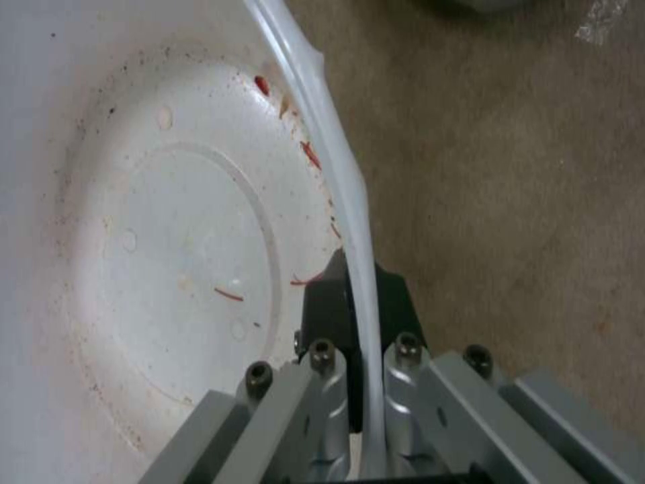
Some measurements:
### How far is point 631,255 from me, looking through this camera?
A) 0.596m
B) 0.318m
A

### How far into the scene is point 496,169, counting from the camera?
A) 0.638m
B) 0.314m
A

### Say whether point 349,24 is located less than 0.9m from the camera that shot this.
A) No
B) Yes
B

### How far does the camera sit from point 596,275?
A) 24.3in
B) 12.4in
A

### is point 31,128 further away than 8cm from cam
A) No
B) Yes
B

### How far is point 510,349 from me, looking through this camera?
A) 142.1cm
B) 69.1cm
B

